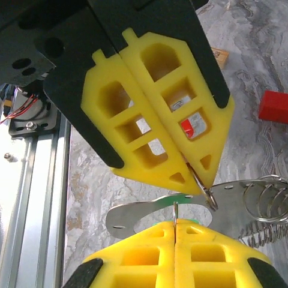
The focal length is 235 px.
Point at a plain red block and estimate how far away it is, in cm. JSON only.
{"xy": [284, 108], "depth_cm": 30.8}
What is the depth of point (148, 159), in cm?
9.0
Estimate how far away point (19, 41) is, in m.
0.072
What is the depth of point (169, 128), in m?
0.082
